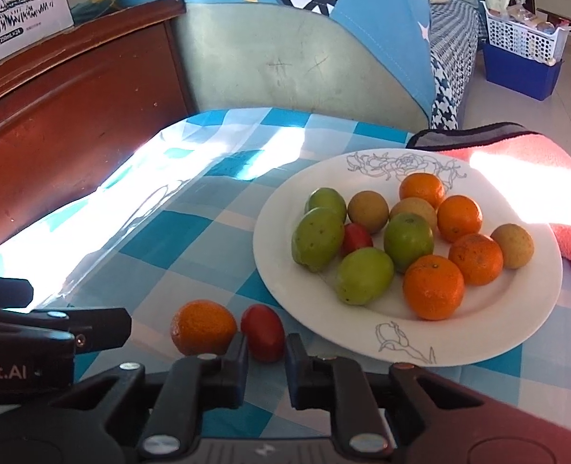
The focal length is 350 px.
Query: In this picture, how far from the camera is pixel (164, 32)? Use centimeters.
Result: 38.3 centimeters
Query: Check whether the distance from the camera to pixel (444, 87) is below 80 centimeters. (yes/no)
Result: yes
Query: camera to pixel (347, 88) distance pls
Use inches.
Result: 14.2 inches
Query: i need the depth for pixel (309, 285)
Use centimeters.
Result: 19.0 centimeters
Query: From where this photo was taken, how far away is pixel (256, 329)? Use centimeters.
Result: 14.7 centimeters
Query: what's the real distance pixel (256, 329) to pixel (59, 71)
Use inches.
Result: 12.6 inches
